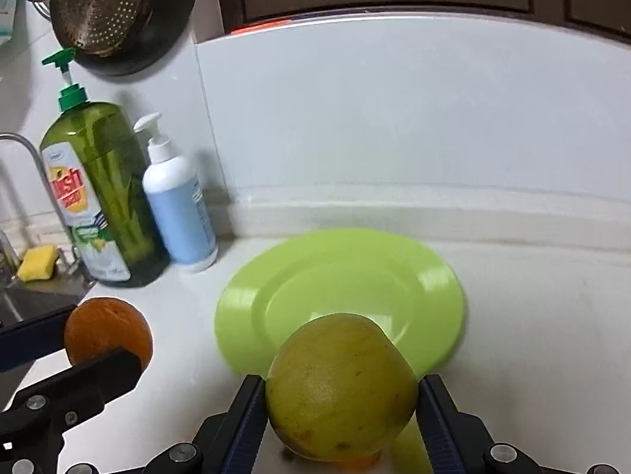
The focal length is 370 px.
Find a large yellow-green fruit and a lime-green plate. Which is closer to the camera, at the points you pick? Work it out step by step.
Large yellow-green fruit: pixel (341, 391), depth ≈ 10.0 cm
Lime-green plate: pixel (388, 278), depth ≈ 35.9 cm
Comparison: 10.0 < 35.9
Closer to the camera: large yellow-green fruit
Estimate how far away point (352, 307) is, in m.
0.334
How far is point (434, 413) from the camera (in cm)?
9.6
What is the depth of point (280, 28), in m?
0.301
